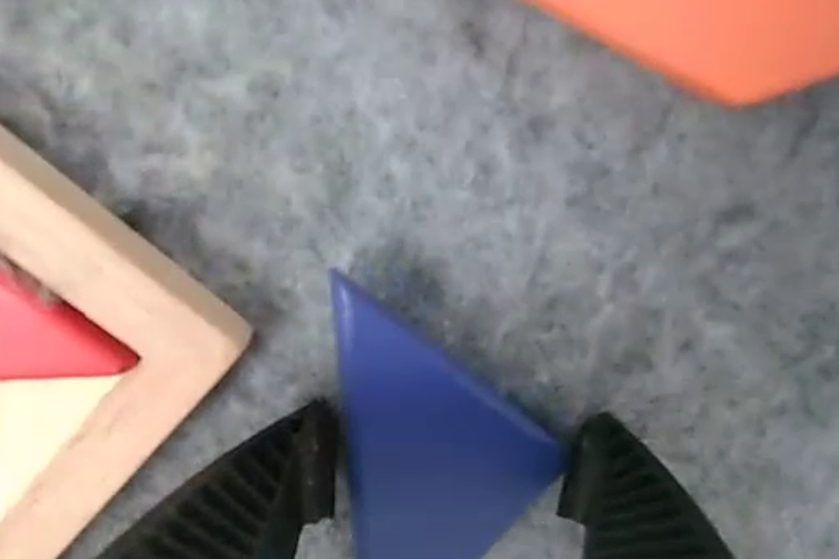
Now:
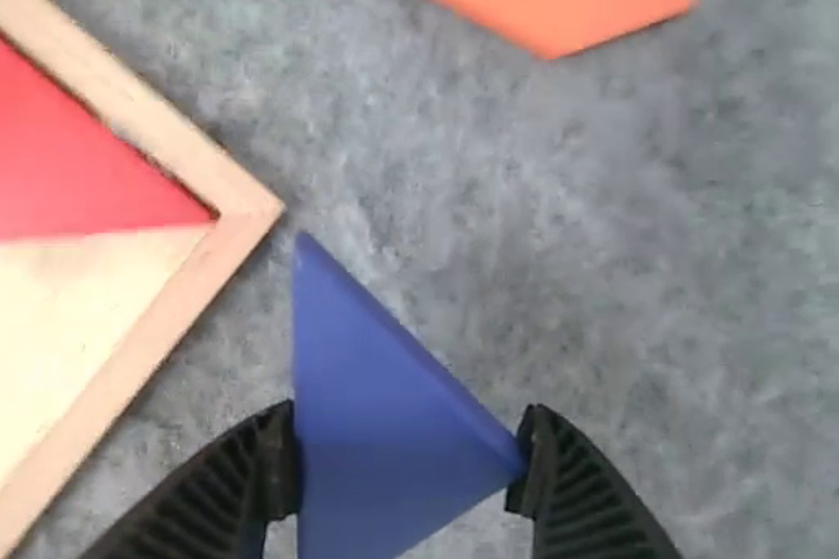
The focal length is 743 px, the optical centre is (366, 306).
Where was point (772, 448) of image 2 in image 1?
out of view
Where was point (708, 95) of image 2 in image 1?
out of view
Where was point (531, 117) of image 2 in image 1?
[664, 194]
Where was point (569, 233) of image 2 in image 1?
[701, 372]
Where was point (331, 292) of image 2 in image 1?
moved
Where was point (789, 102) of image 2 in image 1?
out of view
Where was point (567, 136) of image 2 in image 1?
[721, 226]
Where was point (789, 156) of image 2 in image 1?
out of view
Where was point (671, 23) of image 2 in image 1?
out of view
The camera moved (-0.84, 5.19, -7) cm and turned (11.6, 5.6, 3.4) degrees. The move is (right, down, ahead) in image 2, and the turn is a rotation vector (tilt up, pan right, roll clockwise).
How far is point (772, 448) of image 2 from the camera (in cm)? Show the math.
Same point in image 1: out of view, so can't triangulate
Estimated depth ≈ 21.1 cm
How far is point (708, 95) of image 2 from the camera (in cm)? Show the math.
Same point in image 1: out of view, so can't triangulate
Estimated depth ≈ 19.5 cm
